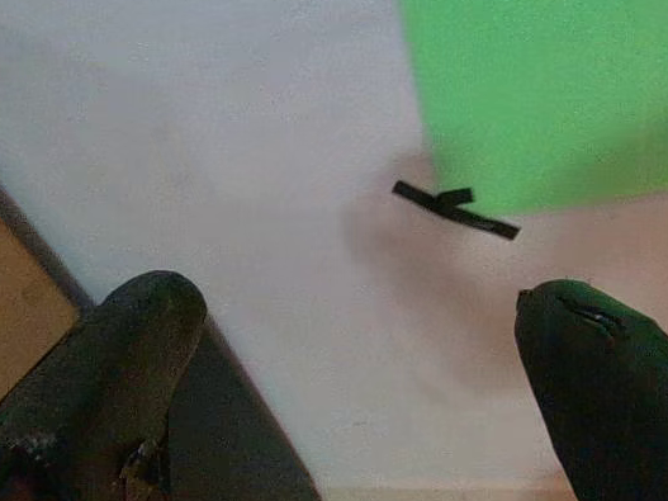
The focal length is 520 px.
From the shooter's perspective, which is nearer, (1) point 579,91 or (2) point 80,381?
(2) point 80,381

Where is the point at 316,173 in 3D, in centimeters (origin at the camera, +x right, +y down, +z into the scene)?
(-1.7, -7.1, 48.7)

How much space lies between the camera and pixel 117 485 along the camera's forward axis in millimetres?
66

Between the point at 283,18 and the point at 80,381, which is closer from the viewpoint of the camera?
the point at 80,381

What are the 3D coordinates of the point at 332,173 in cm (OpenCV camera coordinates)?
(-0.2, -7.1, 48.4)

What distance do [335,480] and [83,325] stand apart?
0.874 metres

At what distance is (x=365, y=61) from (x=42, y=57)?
0.295m

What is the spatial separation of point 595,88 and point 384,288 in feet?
0.902

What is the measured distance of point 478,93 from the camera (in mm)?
414

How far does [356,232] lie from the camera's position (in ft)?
1.720

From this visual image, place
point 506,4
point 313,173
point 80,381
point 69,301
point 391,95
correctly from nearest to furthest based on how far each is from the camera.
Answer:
point 80,381, point 506,4, point 391,95, point 313,173, point 69,301

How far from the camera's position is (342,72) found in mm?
423

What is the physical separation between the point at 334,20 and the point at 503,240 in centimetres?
25.1

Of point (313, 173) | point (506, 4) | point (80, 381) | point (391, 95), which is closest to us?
point (80, 381)

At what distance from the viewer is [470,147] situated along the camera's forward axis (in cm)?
44.3

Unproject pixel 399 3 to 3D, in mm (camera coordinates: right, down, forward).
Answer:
(48, -179, 383)

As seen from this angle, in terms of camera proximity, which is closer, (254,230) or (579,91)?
(579,91)

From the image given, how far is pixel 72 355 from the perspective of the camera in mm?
68

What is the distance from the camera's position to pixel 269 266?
0.578 meters

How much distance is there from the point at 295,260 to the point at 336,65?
0.724 ft

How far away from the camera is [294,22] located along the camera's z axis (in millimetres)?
405

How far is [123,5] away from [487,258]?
394 millimetres

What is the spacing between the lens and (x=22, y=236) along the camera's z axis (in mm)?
614
